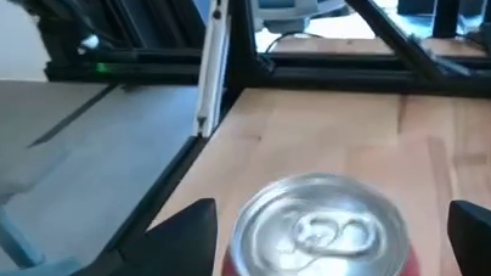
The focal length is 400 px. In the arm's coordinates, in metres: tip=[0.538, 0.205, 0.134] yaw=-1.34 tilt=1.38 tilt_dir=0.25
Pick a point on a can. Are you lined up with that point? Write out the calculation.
Can: at (320, 268)
Going straight down, the gripper lands at: (343, 246)
Offset right in the image ≈ -0.007 m
Offset up in the image ≈ -0.007 m
Image right, in the arm's axes = (cos(yaw), sin(yaw)) = (cos(-1.34), sin(-1.34)) = (0.229, -0.973)
Image up, in the arm's axes = (-sin(yaw), cos(yaw)) = (0.973, 0.229)
Move = offset right · image right + offset up · image up = -0.007 · (0.229, -0.973) + (-0.007) · (0.973, 0.229) = (-0.008, 0.005) m
Goal = tip + move = (0.538, 0.205) + (-0.008, 0.005) = (0.530, 0.210) m
Length of the move = √((-0.008)² + 0.005²) = 0.009 m
Lined up (within 0.02 m)? 0.009 < 0.02, so yes
